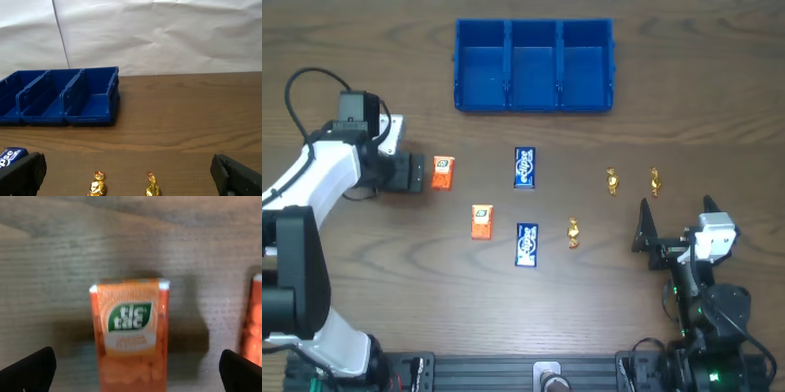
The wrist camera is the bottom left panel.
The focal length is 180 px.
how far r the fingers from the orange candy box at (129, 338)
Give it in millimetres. 17 mm
